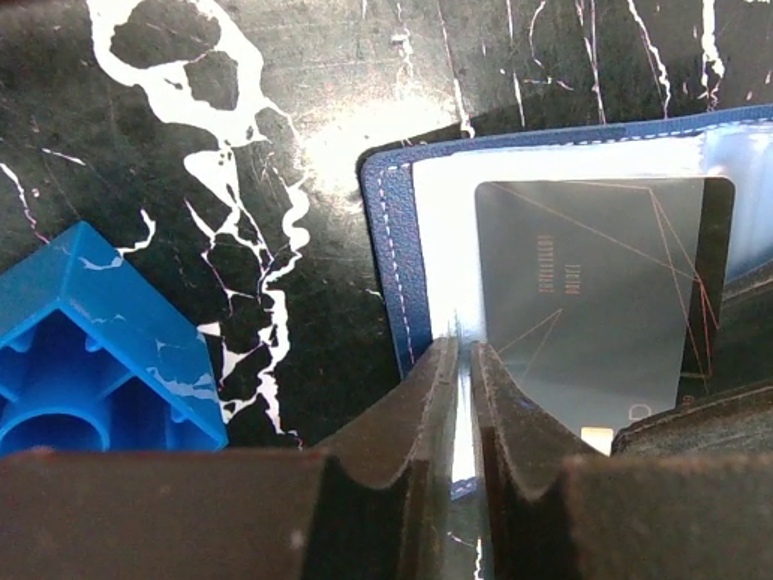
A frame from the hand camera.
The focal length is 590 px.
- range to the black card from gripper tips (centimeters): 4.1
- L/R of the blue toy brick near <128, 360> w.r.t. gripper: left
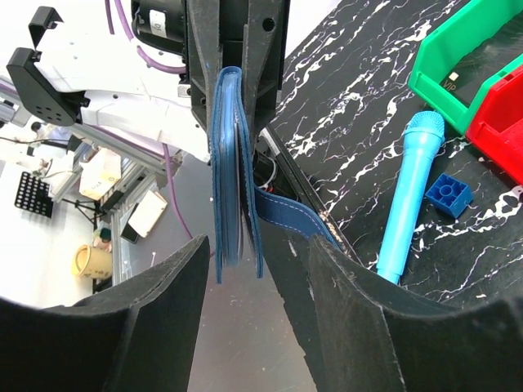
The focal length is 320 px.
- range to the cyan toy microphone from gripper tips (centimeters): 33.8
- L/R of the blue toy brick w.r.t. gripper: right
